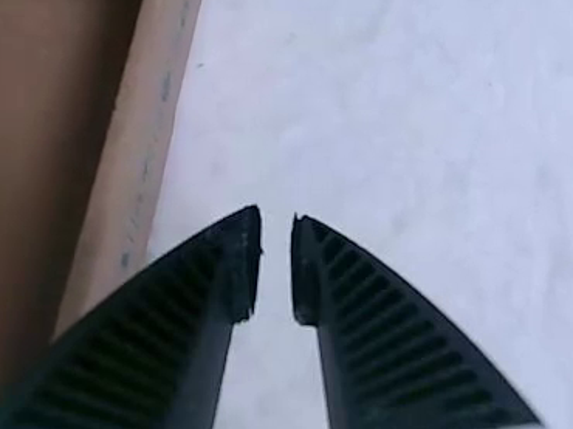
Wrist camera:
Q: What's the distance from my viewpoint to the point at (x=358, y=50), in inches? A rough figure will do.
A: Approximately 9 inches.
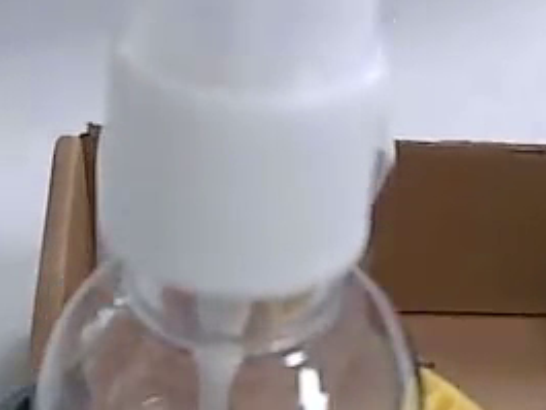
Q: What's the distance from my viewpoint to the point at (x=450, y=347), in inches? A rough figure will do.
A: Approximately 9 inches.
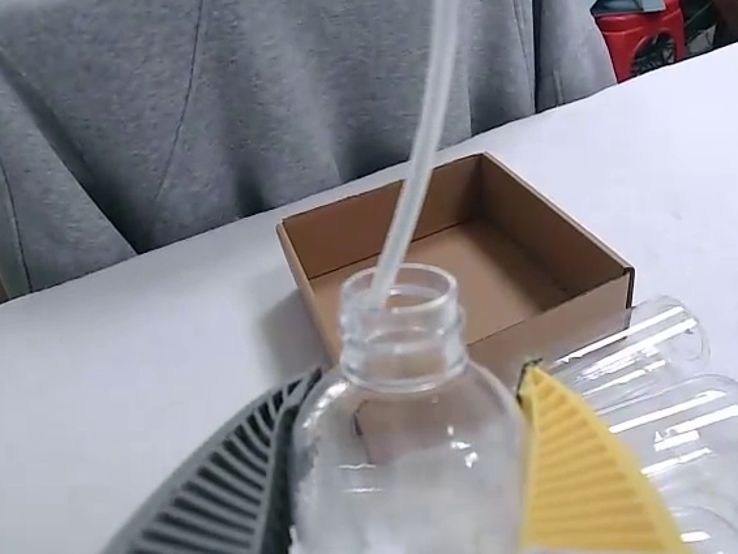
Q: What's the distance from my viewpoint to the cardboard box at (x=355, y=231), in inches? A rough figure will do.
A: Approximately 16 inches.
